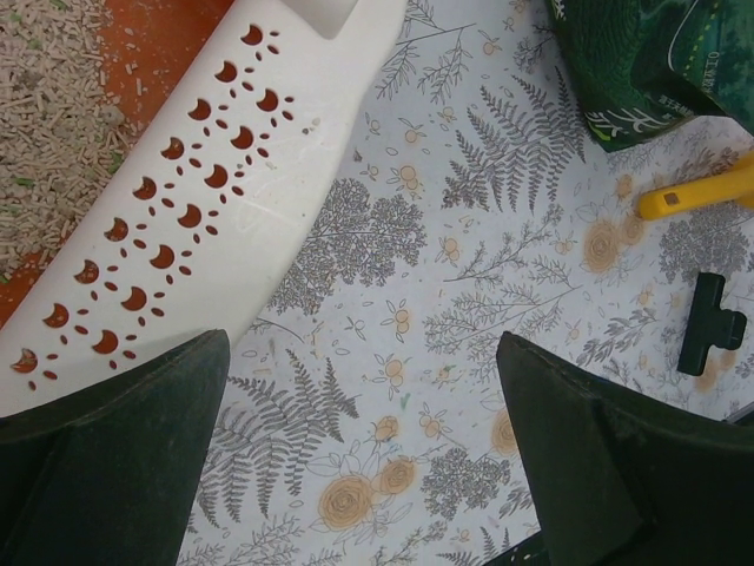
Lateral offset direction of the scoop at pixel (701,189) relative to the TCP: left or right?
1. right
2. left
1.
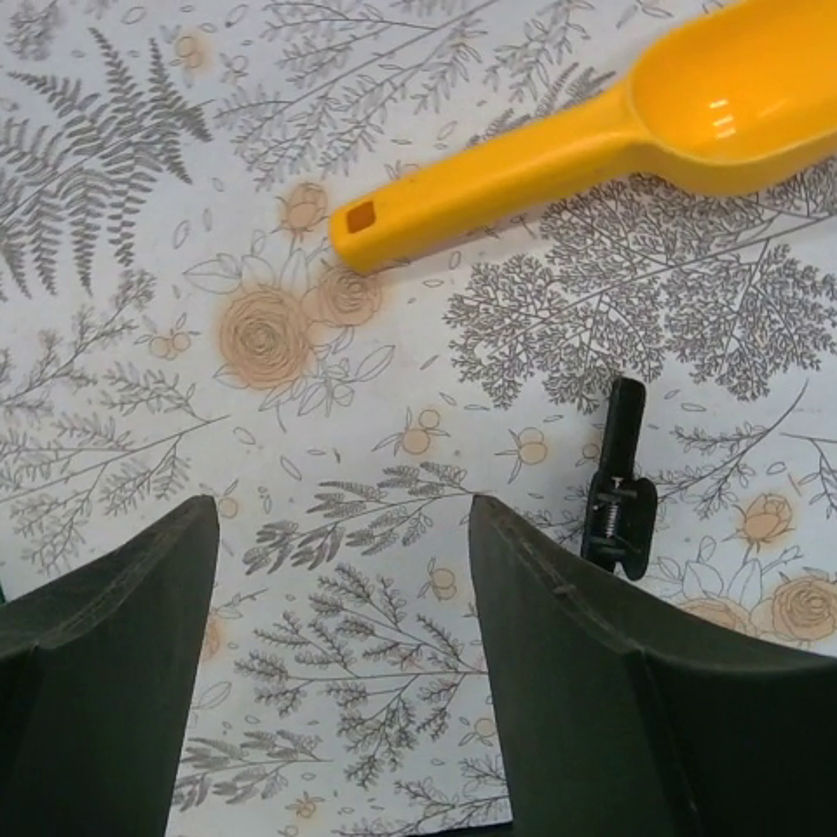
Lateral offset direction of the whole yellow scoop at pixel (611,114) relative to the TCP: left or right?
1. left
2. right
2.
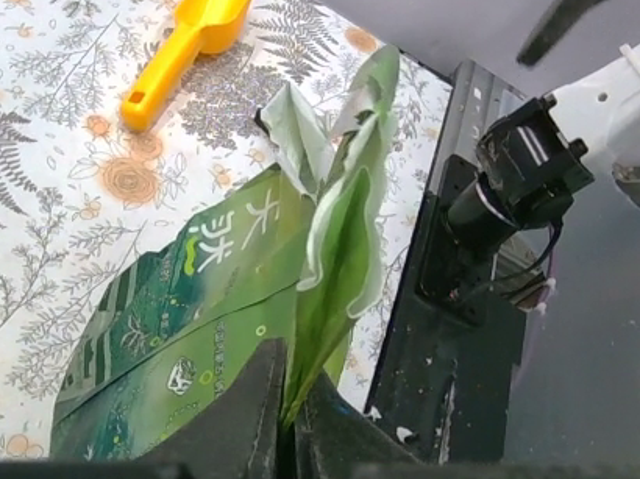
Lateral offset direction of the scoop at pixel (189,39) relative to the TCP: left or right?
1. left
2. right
1.
